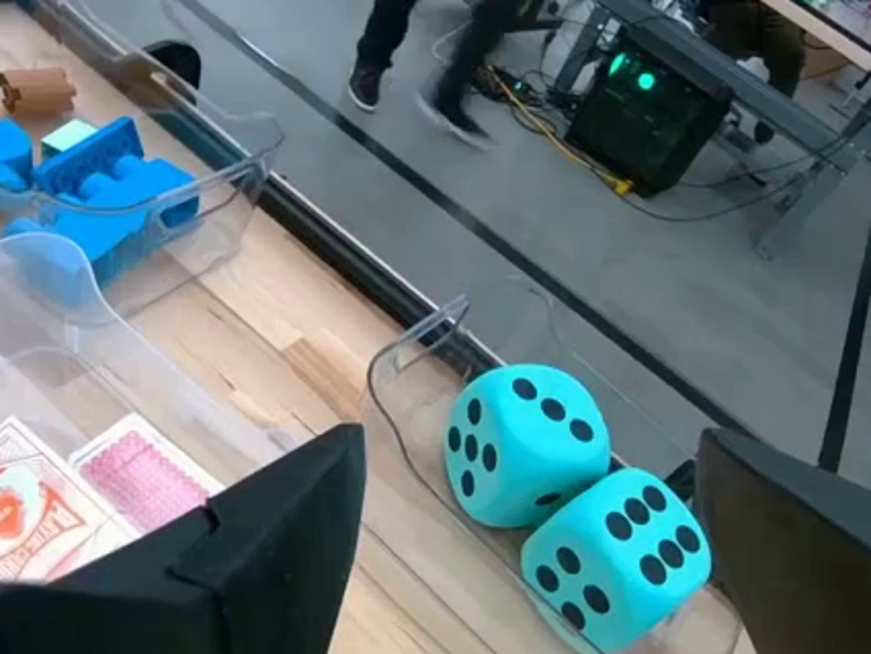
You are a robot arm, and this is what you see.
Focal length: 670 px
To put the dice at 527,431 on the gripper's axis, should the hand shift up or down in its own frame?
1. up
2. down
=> 2
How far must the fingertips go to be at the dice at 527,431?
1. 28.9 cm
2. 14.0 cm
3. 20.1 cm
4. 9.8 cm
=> 1
